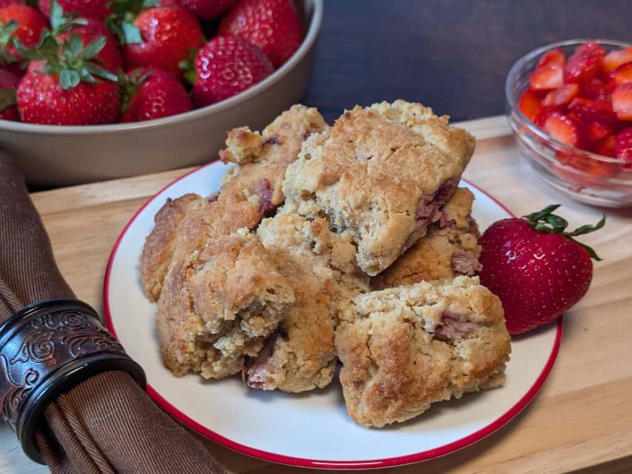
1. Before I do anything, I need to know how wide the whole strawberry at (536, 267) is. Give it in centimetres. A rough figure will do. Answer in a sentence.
The whole strawberry at (536, 267) measures 5 cm across.
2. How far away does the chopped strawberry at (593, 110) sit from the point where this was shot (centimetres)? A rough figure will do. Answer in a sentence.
Seen from the camera, the chopped strawberry at (593, 110) lies at a depth of 45 cm.
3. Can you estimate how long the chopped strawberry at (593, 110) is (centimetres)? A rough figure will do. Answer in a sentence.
Based on the photo, the length of the chopped strawberry at (593, 110) is estimated at 2 cm.
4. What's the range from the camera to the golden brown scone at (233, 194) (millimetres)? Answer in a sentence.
The camera is separated from the golden brown scone at (233, 194) by 386 mm.
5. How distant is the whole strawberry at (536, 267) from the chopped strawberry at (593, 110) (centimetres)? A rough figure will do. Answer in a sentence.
In the real scene, the chopped strawberry at (593, 110) and the whole strawberry at (536, 267) are separated by 12 cm, point to point.
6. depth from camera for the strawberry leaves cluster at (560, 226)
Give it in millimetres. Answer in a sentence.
The strawberry leaves cluster at (560, 226) is at a depth of 377 mm.
